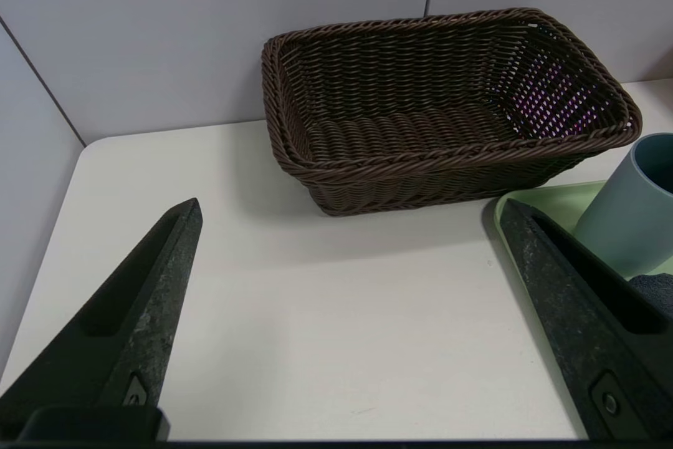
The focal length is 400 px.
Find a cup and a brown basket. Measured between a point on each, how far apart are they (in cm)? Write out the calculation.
Cup: at (652, 209), depth ≈ 27.0 cm
Brown basket: at (436, 110), depth ≈ 46.5 cm
Offset in the image plane ≈ 15.0 cm
Depth offset = 46.5 − 27.0 = 19.5 cm
Total distance = √(offset in the image plane² + depth offset²) = √(15.0² + 19.5²) = 24.6 cm
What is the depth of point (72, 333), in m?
0.072
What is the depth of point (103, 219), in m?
0.403
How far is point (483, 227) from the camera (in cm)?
37.4
